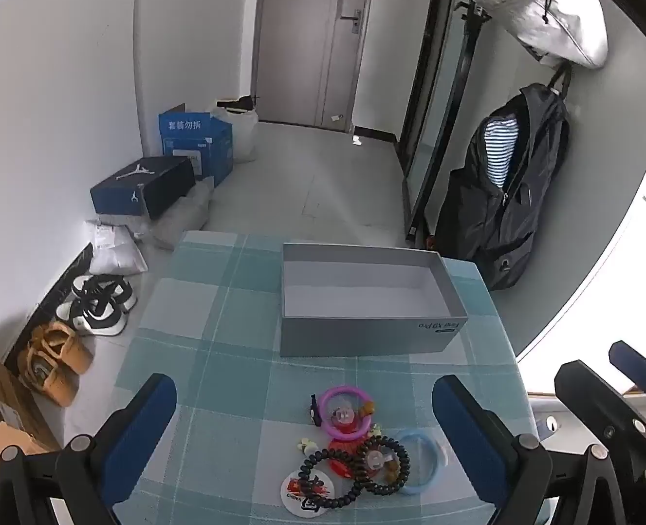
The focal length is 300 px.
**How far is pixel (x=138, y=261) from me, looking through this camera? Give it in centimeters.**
Roughly 87.5 centimeters.

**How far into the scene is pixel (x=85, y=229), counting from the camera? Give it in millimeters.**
Roughly 813 millimeters.

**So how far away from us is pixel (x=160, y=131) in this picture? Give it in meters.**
Roughly 1.155 meters.

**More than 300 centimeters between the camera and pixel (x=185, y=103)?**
No.

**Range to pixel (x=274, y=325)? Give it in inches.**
Roughly 12.0 inches.

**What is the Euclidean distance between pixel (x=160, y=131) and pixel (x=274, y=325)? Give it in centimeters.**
Roughly 129.6 centimeters.

